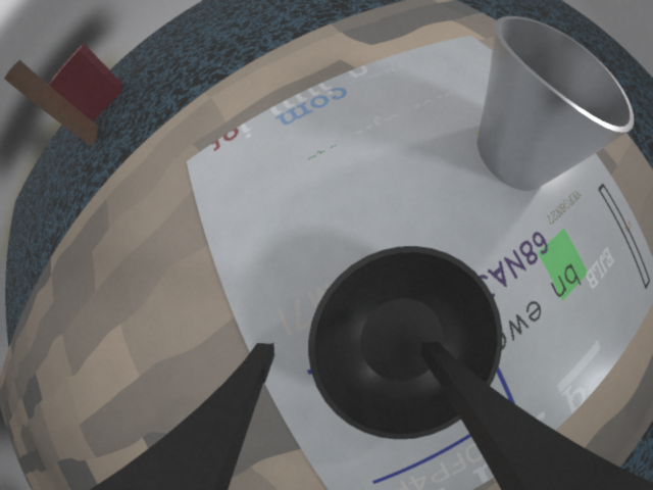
Q: What's the distance to the cup near (540, 116) from the camera position? Answer in mm. Digits only.
A: 80
Q: Estimate how far pixel (319, 249) lies from the cup near (540, 116) in the physical scene. Answer in mm. Digits only.
A: 142
Q: In terms of distance from the camera, does pixel (207, 65) exceed the bowl near (389, 336)? True or false?
A: true
Q: I need to know which of pixel (200, 282) and pixel (346, 432) is farther from the camera.
A: pixel (200, 282)
Q: Less than 65 mm from the camera: is that where pixel (116, 421) is? True or false?
A: false
Q: Would pixel (319, 249) be more than 70 mm from the camera in this shot? True or false?
A: true
Q: Okay, how far behind pixel (408, 264) does pixel (172, 389) sit? Answer in mm. Digits only.
A: 27
Q: how far pixel (172, 389) from the bowl near (389, 336)
Answer in mm. Digits only.
A: 161
